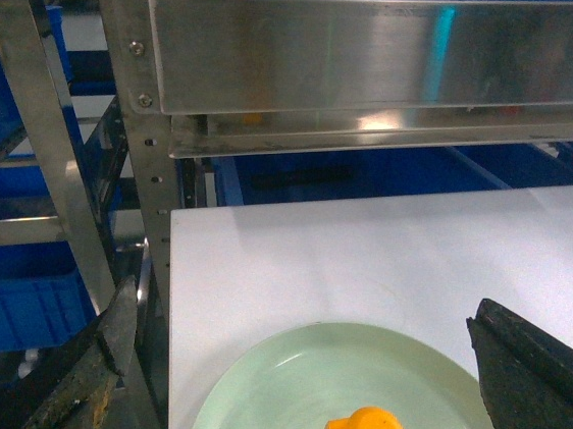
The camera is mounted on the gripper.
Operator: how much to nudge the hand left or right for the metal rack at pixel <51, 158>
Robot: 0.210 meters left
Operator: How far ahead of the fingertips is the metal rack at pixel <51, 158>, measured along the gripper's pointing direction?
Robot: Approximately 0.301 meters
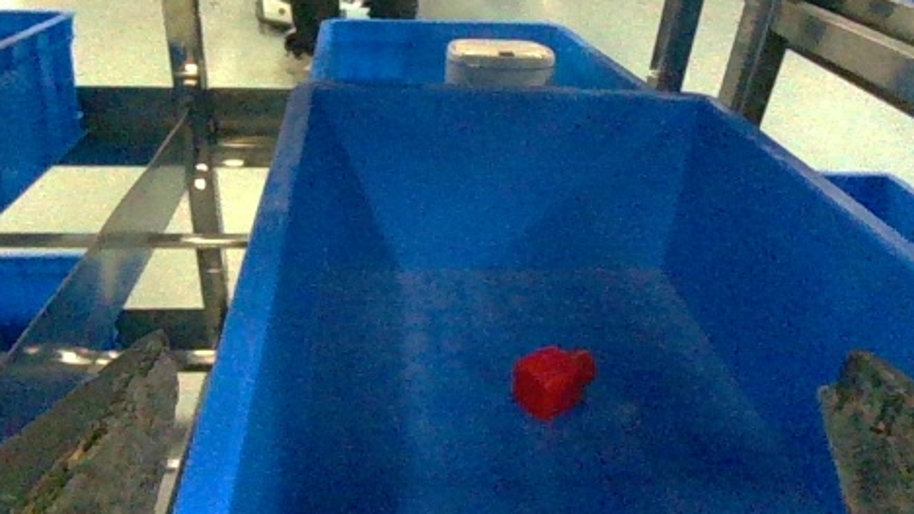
Operator: how much to nudge the hand left or right for the red block
Robot: 0.071 meters right
Operator: How far ahead of the fingertips is the red block, measured along the gripper's pointing direction?
Robot: Approximately 0.315 meters
